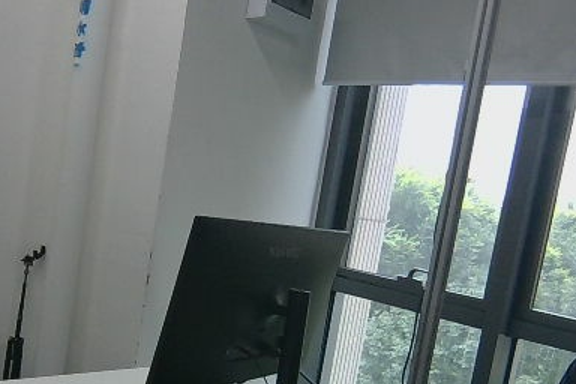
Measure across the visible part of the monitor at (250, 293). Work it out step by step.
Physical span: about 30.9 cm
Edge pixels: (227, 382), (269, 224)
Span in pixels = sqrt((269 - 227)^2 + (382 - 224)^2) = 163 px
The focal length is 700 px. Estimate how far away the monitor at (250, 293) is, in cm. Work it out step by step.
Distance = focal length * physical span / span in pixels = 700 * 30.9 / 163 = 132.7 cm
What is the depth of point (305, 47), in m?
2.888
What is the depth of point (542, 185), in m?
2.574
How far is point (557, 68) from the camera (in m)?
2.344
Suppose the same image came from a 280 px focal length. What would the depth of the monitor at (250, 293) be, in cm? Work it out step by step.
Distance = focal length * physical span / span in pixels = 280 * 30.9 / 163 = 53.1 cm
